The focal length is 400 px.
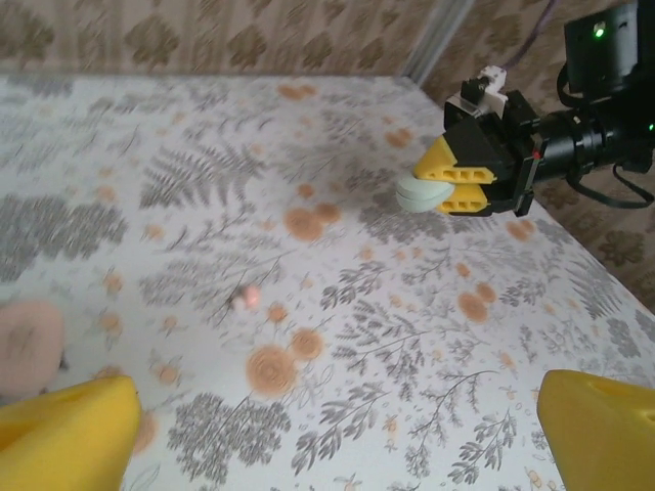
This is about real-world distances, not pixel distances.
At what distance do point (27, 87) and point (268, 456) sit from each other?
42.8 cm

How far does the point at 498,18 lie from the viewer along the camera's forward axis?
73.9 centimetres

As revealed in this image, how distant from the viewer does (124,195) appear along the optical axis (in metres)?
0.370

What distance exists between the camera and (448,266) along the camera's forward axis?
497mm

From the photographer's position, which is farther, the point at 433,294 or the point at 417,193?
the point at 433,294

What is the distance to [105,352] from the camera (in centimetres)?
28.1

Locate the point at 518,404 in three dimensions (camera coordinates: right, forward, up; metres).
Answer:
(0.191, 0.404, -0.162)

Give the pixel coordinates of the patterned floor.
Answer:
(205, 153)

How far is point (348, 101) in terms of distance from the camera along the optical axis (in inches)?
26.15

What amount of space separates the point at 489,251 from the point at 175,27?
1.680 feet

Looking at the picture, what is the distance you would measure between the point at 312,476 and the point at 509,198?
278 millimetres

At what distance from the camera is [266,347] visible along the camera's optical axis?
33.4cm

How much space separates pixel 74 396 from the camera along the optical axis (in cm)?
7.9

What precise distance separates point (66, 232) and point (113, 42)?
0.282m

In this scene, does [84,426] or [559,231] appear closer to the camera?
[84,426]

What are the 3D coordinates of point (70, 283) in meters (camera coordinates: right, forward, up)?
(-0.199, 0.301, -0.029)

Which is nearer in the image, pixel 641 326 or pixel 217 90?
pixel 217 90

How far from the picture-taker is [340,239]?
17.69 inches
